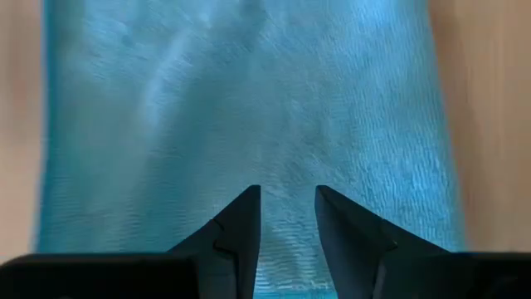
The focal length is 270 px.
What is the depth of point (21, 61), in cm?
15.2
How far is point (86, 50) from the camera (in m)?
0.148
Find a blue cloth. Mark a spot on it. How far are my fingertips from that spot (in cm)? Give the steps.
Where the fingertips would meet: at (292, 199), depth ~ 11.0 cm
Blue cloth: at (248, 108), depth ~ 13.5 cm
Forward = object depth - fingertip depth = 13.5 - 11.0 = 2.5 cm
Right of the fingertips ~ -2.0 cm
Down from the fingertips ~ -4.1 cm
Total distance = sqrt(forward**2 + right**2 + down**2) = sqrt(2.5**2 + (-2.0)**2 + (-4.1)**2) = 5.2 cm
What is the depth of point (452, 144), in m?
0.123
